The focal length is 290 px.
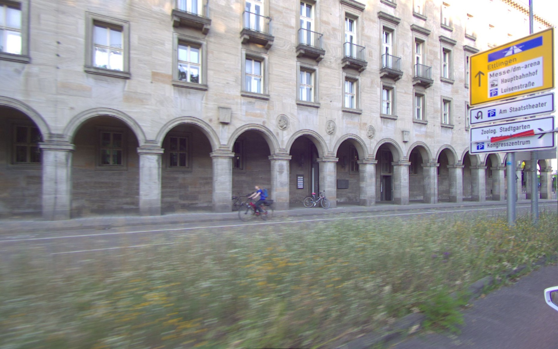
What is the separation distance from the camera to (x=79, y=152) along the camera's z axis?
15.4 m

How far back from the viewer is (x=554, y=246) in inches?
241

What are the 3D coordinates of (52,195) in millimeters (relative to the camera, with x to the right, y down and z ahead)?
(-9636, 770, 12069)

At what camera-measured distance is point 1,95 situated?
11.3m

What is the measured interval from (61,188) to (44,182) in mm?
635

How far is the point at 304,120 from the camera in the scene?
18.1m

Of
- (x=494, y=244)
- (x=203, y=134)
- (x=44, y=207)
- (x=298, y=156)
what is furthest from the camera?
(x=298, y=156)

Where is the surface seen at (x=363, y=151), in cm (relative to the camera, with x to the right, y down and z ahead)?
(593, -177, 2057)

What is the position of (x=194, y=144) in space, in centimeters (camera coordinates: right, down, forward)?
(-551, -196, 1828)

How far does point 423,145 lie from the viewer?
2386 centimetres

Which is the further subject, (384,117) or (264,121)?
(384,117)

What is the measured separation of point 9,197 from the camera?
1398cm

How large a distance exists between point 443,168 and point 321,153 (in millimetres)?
18857

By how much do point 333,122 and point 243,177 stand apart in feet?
23.4

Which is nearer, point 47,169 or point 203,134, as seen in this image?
point 47,169

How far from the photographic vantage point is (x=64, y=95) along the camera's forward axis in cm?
1227

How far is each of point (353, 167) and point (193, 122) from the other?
16912 millimetres

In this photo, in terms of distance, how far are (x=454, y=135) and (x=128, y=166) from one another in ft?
86.6

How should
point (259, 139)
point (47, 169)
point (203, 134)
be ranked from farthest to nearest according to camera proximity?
point (259, 139), point (203, 134), point (47, 169)

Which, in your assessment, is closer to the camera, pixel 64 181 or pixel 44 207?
pixel 64 181

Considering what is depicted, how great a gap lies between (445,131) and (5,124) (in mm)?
30078

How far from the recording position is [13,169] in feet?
46.2

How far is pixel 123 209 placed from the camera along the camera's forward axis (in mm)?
15165
